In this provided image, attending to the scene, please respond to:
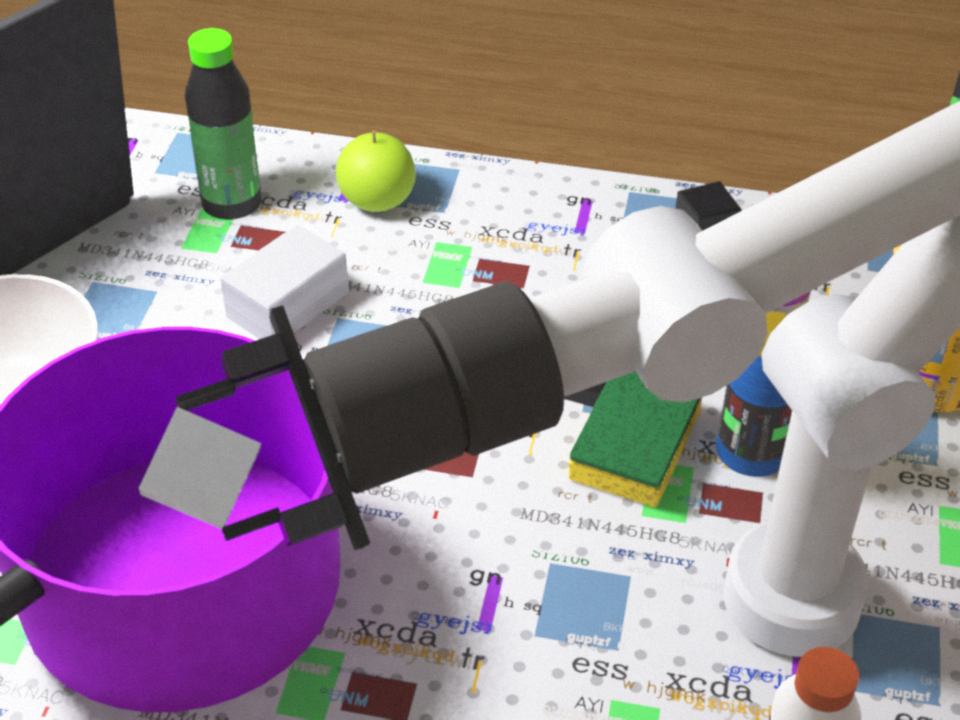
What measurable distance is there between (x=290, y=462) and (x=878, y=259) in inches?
18.68

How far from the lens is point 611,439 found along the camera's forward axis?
0.995 m

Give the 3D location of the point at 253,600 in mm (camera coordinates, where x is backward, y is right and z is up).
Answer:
(-834, -122, -129)

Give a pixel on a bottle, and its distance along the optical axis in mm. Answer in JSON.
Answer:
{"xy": [221, 128], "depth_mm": 1125}

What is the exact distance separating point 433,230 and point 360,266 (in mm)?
67

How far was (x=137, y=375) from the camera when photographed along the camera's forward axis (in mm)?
955

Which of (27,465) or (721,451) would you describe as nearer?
(27,465)

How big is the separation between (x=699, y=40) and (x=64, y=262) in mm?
1573

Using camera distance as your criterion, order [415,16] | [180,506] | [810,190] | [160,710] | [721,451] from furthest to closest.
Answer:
1. [415,16]
2. [721,451]
3. [160,710]
4. [810,190]
5. [180,506]

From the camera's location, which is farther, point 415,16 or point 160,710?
point 415,16

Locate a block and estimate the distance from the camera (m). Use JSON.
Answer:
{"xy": [286, 281], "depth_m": 1.077}

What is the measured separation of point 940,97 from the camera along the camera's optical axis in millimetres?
2400

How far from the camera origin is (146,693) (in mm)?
865

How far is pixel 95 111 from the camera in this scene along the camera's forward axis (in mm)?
1105

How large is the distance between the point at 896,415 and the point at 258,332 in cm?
48.0

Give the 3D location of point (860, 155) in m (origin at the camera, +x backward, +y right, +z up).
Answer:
(-0.708, 0.174, 0.093)

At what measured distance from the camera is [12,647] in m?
0.910

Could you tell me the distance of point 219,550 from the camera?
95.6 centimetres

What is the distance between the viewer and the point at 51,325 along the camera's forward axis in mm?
1069
